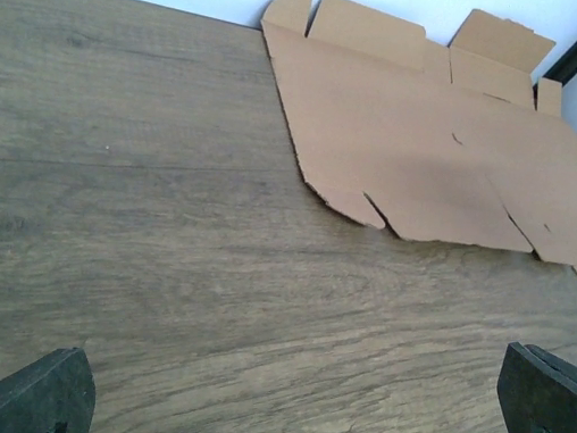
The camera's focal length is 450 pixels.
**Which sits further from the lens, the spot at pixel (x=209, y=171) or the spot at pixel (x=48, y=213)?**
The spot at pixel (x=209, y=171).

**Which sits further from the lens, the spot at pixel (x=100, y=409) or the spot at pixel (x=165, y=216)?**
The spot at pixel (x=165, y=216).

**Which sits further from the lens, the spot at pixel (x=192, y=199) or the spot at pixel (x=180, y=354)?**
The spot at pixel (x=192, y=199).

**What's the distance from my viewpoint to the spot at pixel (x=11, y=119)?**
Approx. 284 mm.

